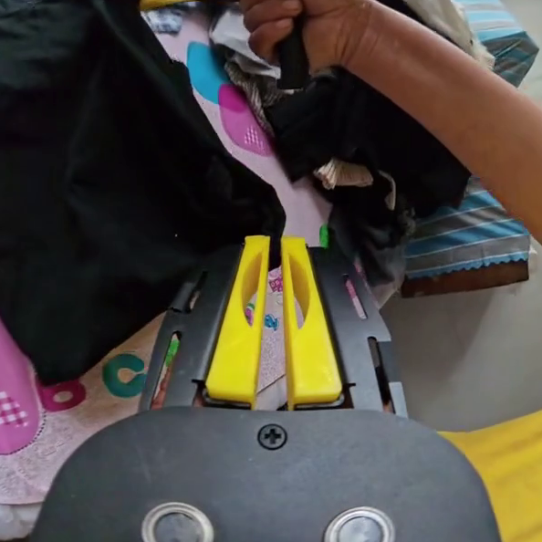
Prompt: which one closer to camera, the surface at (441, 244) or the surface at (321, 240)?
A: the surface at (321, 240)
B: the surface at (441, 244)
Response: A

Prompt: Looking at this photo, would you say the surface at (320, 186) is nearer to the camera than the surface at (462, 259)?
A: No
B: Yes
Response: B

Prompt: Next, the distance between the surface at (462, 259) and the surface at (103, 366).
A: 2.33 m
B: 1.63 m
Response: B

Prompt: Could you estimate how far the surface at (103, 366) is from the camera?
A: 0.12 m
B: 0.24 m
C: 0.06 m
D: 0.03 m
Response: B

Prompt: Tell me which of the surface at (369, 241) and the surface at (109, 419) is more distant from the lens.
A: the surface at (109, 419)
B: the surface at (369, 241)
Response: B

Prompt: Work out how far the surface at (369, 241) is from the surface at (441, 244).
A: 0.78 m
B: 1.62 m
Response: A

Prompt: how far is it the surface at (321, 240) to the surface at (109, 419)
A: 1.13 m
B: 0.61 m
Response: B

